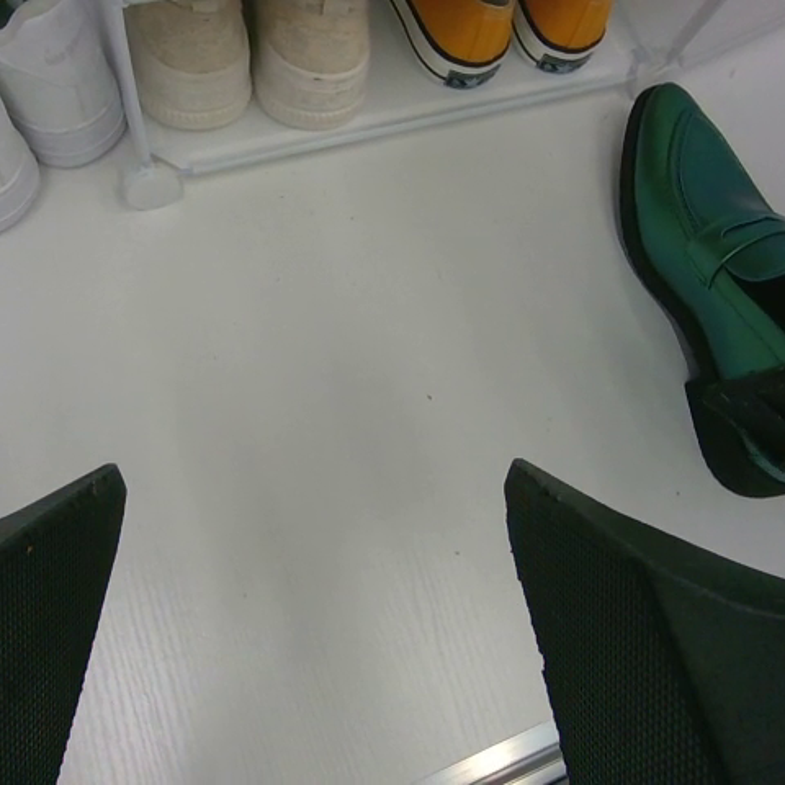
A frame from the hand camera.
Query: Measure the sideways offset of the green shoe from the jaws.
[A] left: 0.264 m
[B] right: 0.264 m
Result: B
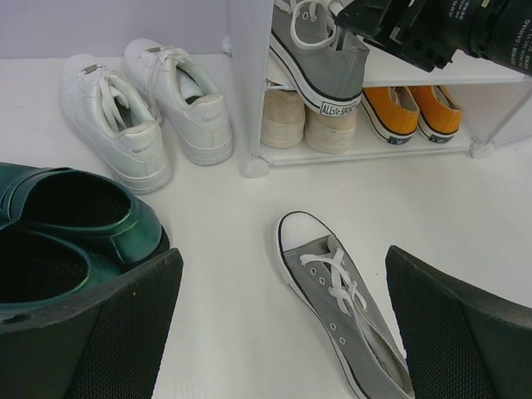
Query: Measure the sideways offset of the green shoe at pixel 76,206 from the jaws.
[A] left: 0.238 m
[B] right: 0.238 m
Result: A
